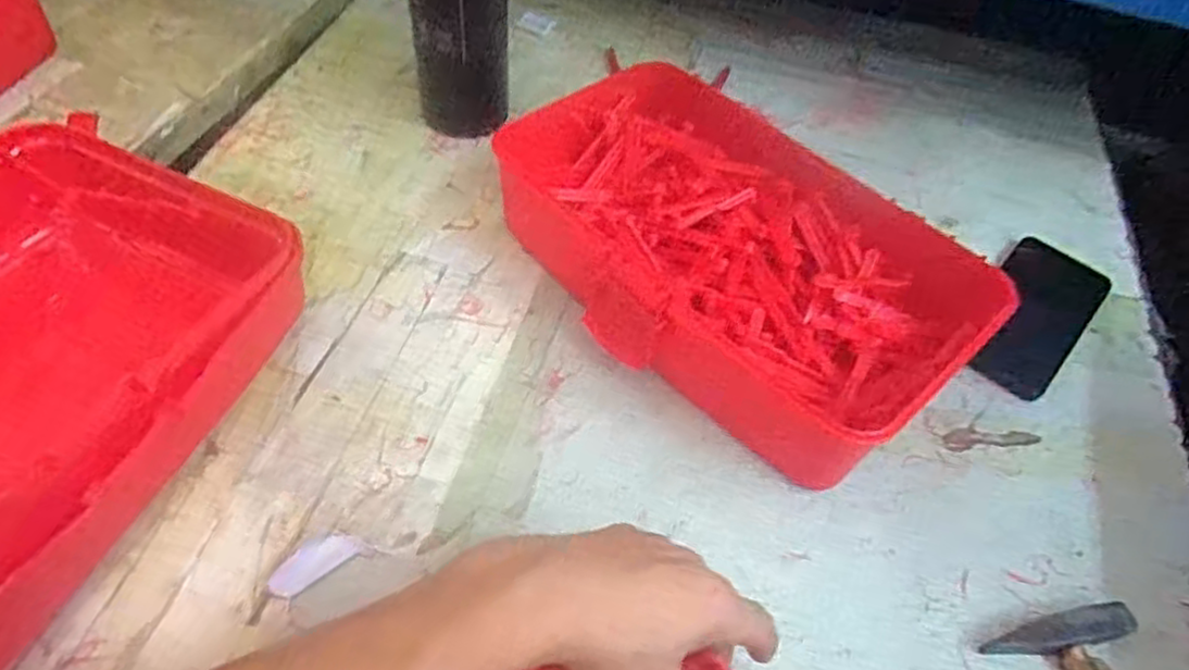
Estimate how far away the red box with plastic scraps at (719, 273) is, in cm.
56.1
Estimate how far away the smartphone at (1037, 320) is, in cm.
60.1
